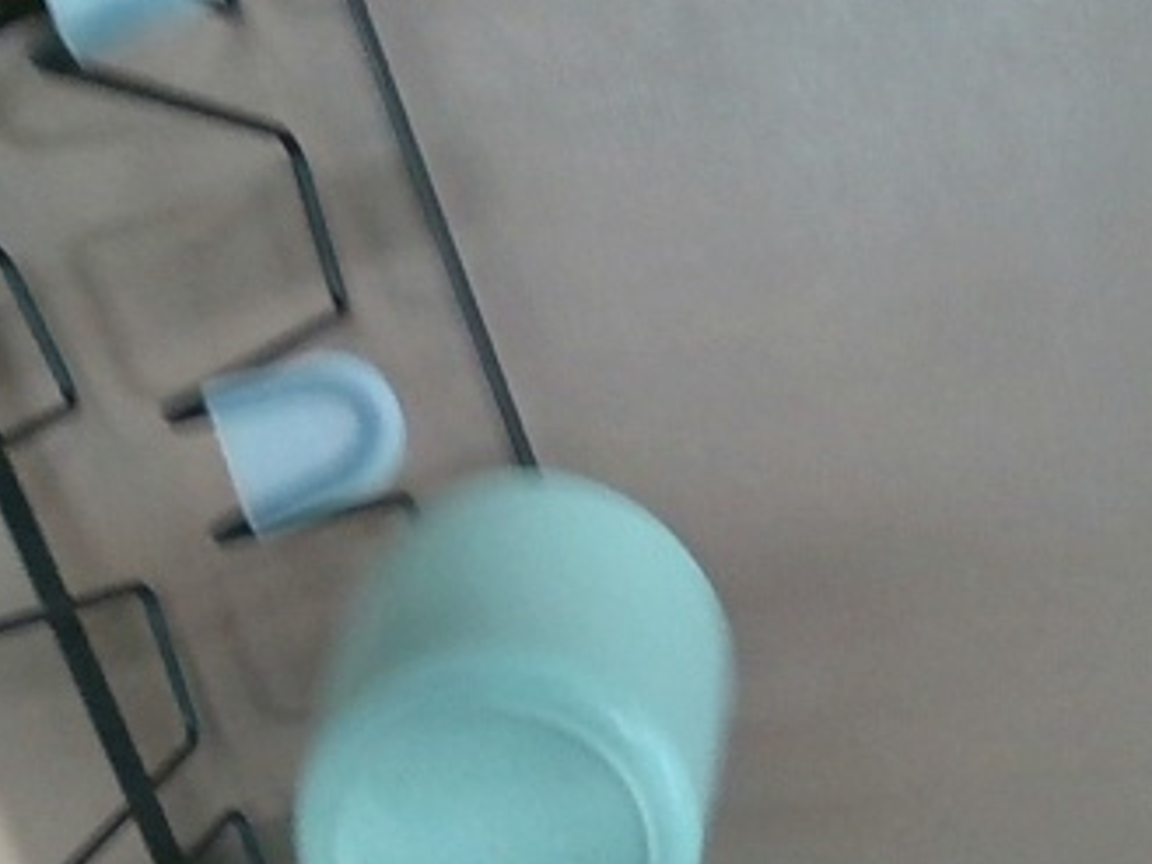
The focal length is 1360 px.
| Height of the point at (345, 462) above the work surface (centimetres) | 14.7 |
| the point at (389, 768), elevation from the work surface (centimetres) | 16.0 |
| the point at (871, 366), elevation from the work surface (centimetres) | 0.0 |
